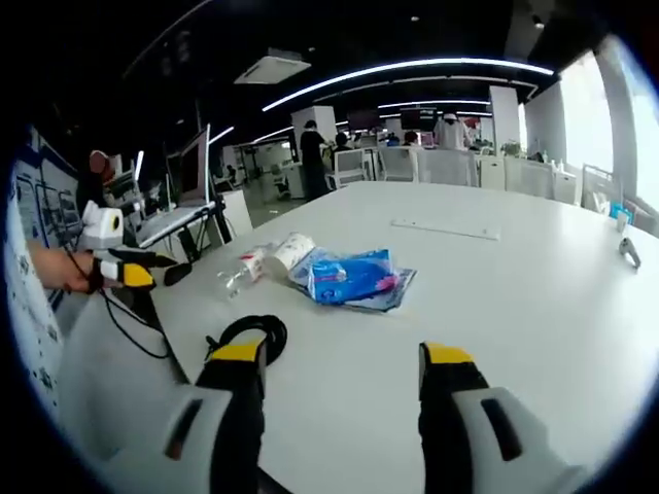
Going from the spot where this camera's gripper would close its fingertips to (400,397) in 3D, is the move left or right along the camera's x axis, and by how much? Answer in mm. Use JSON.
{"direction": "right", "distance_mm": 52}

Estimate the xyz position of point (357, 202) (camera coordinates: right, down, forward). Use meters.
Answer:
(0.077, -0.189, 0.835)

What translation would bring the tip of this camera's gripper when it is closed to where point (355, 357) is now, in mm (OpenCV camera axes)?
(10, 74, 109)

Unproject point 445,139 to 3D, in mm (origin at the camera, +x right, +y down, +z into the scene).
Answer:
(1339, -1388, 2206)

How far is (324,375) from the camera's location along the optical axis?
21.9 cm

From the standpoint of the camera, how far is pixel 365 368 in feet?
0.722

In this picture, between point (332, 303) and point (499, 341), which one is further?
point (332, 303)

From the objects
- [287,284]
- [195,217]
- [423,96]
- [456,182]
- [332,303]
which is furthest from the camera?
[423,96]

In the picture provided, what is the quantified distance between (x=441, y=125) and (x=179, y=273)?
297.2 cm

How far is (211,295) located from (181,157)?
2.130 feet

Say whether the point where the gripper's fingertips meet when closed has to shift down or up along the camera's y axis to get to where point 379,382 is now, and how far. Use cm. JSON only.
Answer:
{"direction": "down", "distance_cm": 8.8}

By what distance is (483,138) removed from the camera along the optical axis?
388.5cm

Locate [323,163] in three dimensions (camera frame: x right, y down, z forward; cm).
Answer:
(-24.4, -148.6, 346.8)

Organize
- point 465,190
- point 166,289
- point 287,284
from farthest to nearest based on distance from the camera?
1. point 465,190
2. point 166,289
3. point 287,284

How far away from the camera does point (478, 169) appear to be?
2327 mm

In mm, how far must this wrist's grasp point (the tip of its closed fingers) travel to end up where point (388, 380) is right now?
121

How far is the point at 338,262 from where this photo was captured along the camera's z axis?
14.01 inches

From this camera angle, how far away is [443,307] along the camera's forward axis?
28.3 centimetres

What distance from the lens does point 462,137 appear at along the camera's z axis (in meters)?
2.099

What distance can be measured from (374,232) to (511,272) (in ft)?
1.150

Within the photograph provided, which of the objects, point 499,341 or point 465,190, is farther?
point 465,190

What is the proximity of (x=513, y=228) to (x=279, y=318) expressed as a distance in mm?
614

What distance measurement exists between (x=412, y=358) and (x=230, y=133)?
6290 millimetres

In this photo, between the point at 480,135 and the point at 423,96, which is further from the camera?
the point at 423,96

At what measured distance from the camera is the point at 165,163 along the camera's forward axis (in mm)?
1085

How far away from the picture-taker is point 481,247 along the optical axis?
404mm

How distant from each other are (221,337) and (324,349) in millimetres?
158
